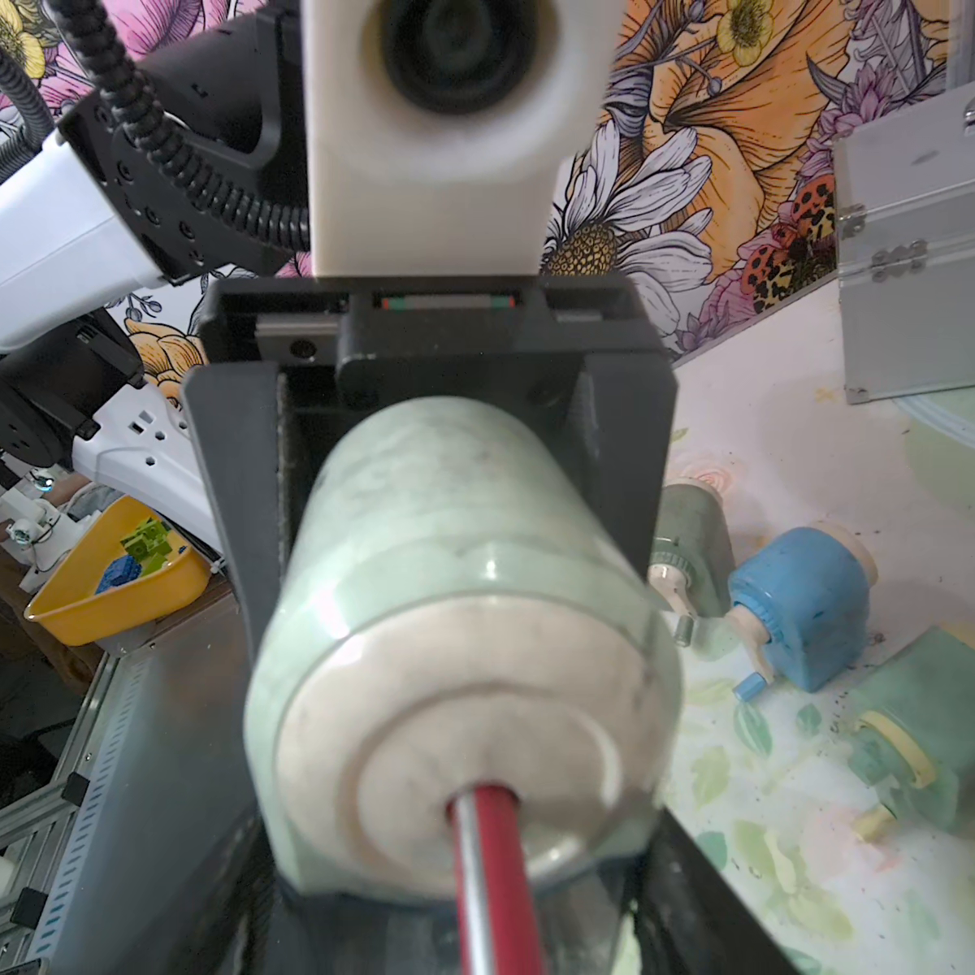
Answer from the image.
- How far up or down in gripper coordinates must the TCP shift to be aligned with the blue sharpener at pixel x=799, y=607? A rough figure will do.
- down by 10cm
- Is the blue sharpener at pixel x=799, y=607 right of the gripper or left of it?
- right
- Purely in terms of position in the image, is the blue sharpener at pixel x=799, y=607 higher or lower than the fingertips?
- higher
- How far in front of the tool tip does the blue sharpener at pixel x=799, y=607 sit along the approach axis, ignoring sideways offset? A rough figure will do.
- about 20cm
